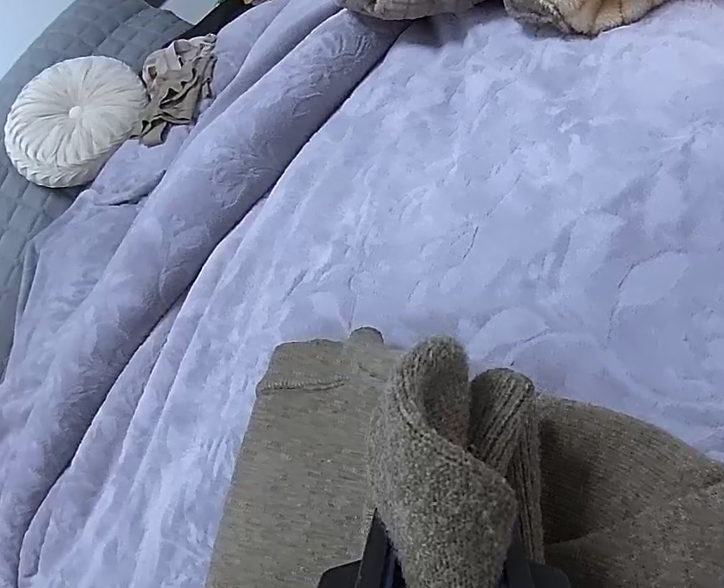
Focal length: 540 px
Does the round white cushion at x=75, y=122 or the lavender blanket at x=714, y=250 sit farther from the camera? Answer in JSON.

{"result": "round white cushion"}

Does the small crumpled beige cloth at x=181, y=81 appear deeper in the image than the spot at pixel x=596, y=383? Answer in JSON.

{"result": true}

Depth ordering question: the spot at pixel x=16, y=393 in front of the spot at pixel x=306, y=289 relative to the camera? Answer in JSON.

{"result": false}

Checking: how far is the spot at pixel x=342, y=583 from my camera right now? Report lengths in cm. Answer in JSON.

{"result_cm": 9}

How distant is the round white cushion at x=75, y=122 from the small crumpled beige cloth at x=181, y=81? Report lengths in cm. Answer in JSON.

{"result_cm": 31}

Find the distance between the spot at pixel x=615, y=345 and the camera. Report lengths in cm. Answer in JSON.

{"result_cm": 17}

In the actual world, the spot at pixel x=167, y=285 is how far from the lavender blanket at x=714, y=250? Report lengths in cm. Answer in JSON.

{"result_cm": 47}

